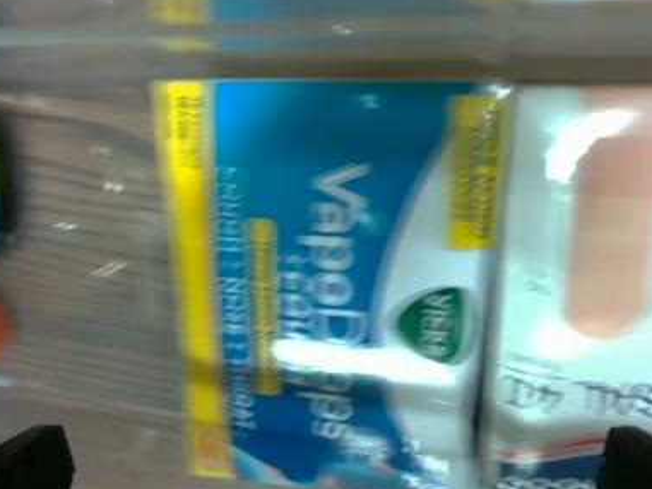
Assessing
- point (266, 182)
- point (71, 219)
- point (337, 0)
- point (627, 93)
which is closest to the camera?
point (627, 93)

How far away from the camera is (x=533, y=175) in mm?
118

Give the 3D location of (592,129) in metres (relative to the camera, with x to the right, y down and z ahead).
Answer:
(0.055, -0.024, 0.113)

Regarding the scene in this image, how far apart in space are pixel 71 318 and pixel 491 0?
0.553ft

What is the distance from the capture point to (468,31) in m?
0.15

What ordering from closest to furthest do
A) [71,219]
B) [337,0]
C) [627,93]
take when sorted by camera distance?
1. [627,93]
2. [337,0]
3. [71,219]

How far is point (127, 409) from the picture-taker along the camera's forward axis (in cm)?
19.9

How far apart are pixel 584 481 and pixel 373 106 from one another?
0.330ft

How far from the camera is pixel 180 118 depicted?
0.14 meters

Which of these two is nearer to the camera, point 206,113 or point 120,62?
point 206,113

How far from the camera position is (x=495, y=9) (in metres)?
0.15

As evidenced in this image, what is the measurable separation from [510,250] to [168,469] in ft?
0.49

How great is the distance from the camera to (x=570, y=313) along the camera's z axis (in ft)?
0.40

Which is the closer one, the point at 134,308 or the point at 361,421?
the point at 361,421

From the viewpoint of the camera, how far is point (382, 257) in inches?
5.16

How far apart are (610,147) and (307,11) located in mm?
91

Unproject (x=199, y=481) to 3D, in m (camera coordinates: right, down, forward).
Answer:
(-0.046, 0.086, 0.200)

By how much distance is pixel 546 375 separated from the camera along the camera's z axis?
126 mm

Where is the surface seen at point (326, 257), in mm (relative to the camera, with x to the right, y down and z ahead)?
(0, 3, 134)

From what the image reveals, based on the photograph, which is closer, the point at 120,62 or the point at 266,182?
the point at 266,182

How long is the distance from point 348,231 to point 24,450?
78mm

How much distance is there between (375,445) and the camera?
0.472 ft

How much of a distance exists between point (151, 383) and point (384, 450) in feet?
0.30
